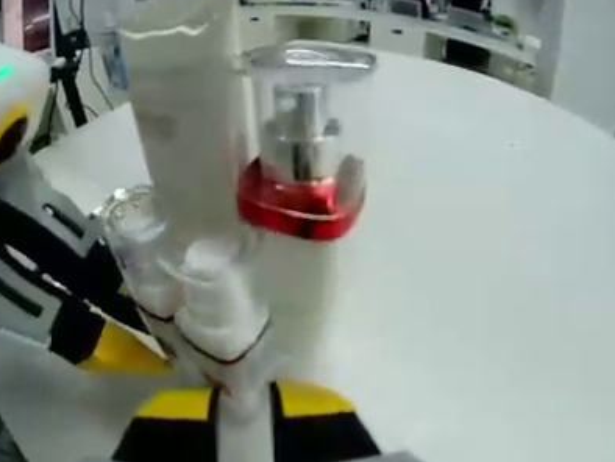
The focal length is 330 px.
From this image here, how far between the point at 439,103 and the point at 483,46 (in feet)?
5.94

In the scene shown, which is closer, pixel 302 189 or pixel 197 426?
pixel 197 426

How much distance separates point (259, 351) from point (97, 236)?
0.11 meters

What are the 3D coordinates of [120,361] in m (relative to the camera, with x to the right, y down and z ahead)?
(-0.081, 0.059, 0.121)

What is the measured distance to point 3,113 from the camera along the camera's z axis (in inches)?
2.52

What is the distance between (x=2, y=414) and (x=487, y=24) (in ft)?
12.54

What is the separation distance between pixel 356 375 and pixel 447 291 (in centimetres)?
9.8

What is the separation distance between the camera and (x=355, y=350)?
0.19 m

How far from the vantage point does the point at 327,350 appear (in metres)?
0.19

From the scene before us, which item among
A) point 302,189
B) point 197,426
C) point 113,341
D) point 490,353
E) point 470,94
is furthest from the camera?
point 470,94

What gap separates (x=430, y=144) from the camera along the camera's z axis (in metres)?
0.41

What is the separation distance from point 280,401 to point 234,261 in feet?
0.15

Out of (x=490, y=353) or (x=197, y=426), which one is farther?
(x=490, y=353)

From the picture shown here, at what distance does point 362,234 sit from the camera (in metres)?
0.27

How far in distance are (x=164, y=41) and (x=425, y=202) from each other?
10.94 inches

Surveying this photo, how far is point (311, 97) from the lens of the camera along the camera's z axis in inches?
3.09

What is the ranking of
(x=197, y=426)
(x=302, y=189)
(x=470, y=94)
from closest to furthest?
(x=197, y=426) → (x=302, y=189) → (x=470, y=94)

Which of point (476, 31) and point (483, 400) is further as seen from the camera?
point (476, 31)

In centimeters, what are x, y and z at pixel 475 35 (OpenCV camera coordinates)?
(153.9, -165.7, 220.5)

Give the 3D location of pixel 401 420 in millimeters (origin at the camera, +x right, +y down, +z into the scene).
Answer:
(58, 105, 158)

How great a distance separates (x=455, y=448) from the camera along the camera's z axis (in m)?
0.14

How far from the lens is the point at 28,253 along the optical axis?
0.12 metres

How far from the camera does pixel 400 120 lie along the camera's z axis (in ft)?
1.51
